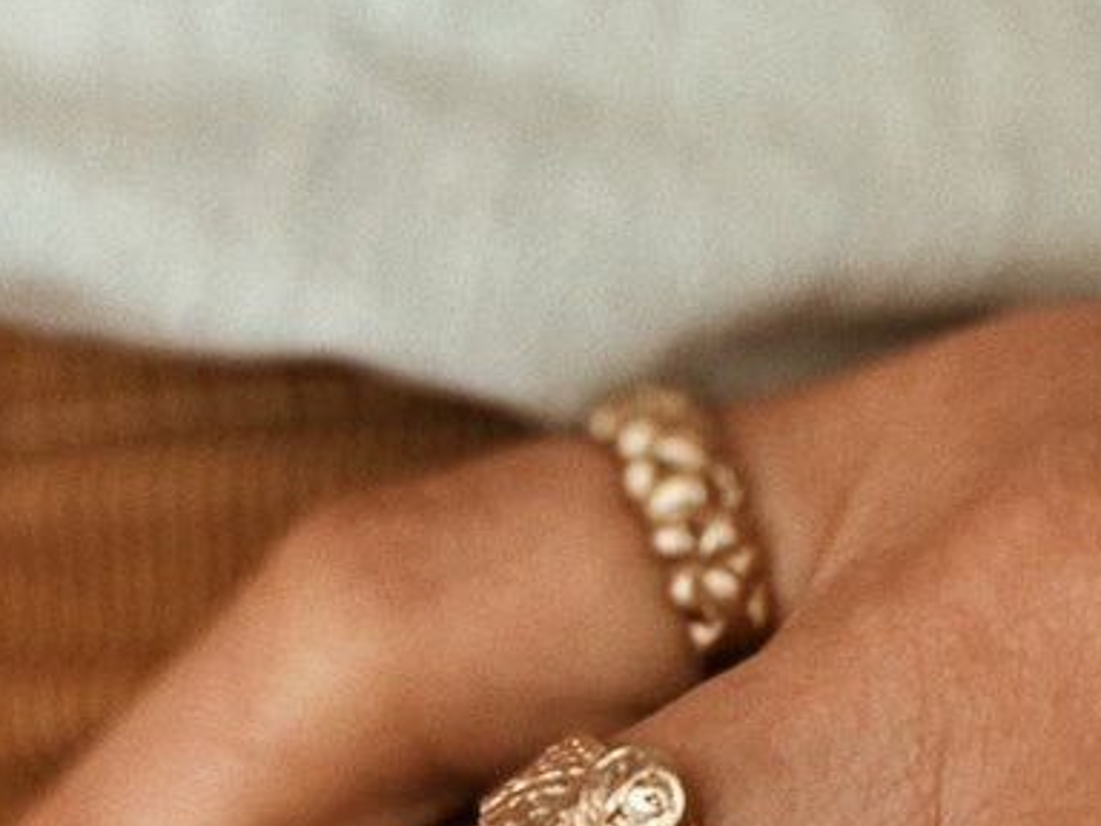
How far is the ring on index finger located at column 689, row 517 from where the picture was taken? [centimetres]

28.7 cm

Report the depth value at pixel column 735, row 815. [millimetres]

271 mm

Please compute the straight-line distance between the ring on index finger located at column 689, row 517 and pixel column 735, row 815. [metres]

0.025 m

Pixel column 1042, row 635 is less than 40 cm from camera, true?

yes

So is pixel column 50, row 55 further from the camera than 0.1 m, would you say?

yes

